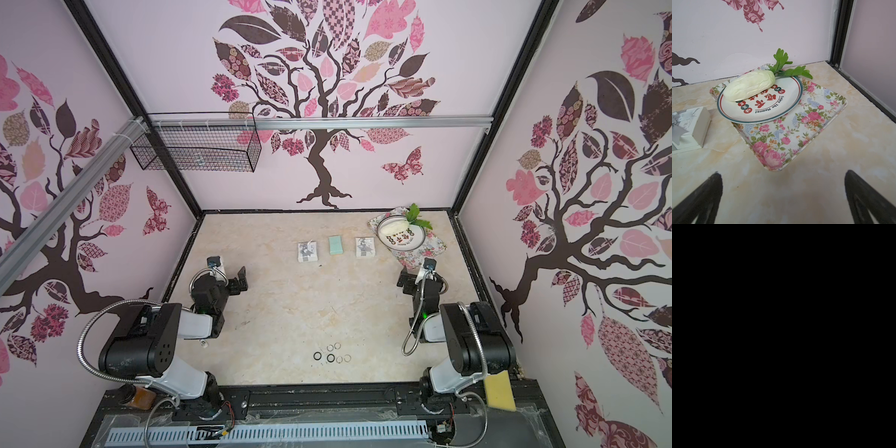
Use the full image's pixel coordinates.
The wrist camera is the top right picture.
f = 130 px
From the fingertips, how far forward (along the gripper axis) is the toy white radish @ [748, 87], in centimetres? 22 centimetres.
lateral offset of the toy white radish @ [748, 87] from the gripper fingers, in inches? Left: 3 inches.
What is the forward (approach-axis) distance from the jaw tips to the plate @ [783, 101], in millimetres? 209 millimetres.
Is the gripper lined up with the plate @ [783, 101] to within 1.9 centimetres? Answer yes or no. No.
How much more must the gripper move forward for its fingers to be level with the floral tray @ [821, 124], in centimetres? 15 centimetres.
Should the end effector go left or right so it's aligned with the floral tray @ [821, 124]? Right.
